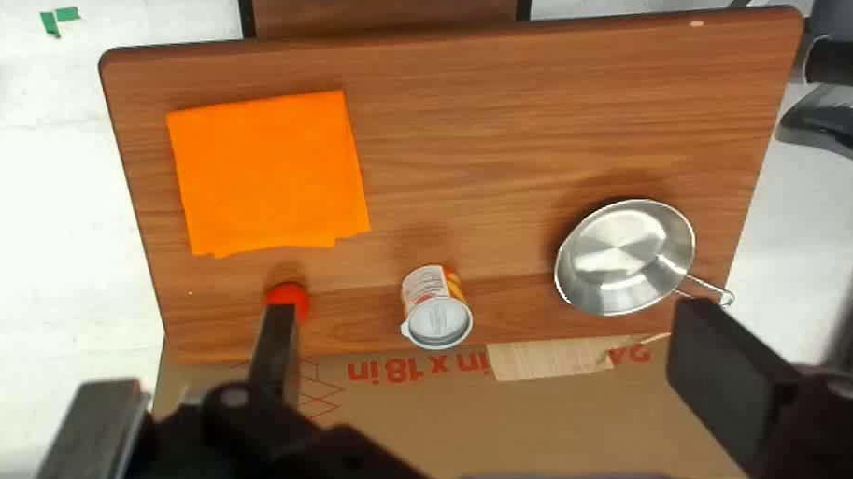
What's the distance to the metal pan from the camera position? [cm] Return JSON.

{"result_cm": 66.1}

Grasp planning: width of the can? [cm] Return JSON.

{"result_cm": 6.2}

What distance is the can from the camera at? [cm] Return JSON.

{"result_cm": 63.1}

